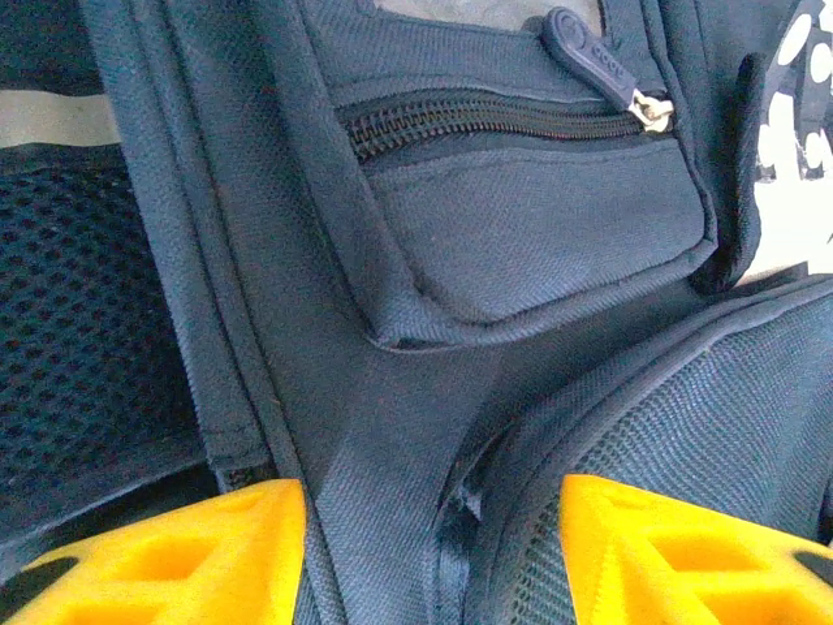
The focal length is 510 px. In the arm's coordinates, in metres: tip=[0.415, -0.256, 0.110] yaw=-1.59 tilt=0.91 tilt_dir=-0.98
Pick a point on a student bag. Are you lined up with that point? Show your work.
Student bag: pixel (365, 430)
Going straight down, the gripper lands at: (395, 493)
Gap right in the image: about -0.007 m
Gap up in the image: about 0.013 m
Image right, in the arm's axes = (cos(yaw), sin(yaw)) = (cos(-1.59), sin(-1.59)) = (-0.019, -1.000)
Image up, in the arm's axes = (-sin(yaw), cos(yaw)) = (1.000, -0.019)
Move = gap right * image right + gap up * image up = -0.007 * (-0.019, -1.000) + 0.013 * (1.000, -0.019) = (0.013, 0.007) m
Target = tip + move = (0.415, -0.256) + (0.013, 0.007) = (0.428, -0.249) m
Length of the move = sqrt(0.013^2 + 0.007^2) = 0.015 m
Lined up (within 0.02 m)? 0.015 < 0.02, so yes
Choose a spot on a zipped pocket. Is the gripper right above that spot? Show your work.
Zipped pocket: pixel (534, 228)
Going straight down, the gripper lands at: (395, 493)
Gap right in the image: about 0.022 m
Gap up in the image: about 0.052 m
Image right, in the arm's axes = (cos(yaw), sin(yaw)) = (cos(-1.59), sin(-1.59)) = (-0.019, -1.000)
Image up, in the arm's axes = (-sin(yaw), cos(yaw)) = (1.000, -0.019)
Move = gap right * image right + gap up * image up = 0.022 * (-0.019, -1.000) + 0.052 * (1.000, -0.019) = (0.052, -0.023) m
Target = tip + move = (0.415, -0.256) + (0.052, -0.023) = (0.467, -0.279) m
Length of the move = sqrt(0.052^2 + (-0.023)^2) = 0.057 m
Lined up (within 0.02 m)? 0.057 >= 0.02, so no
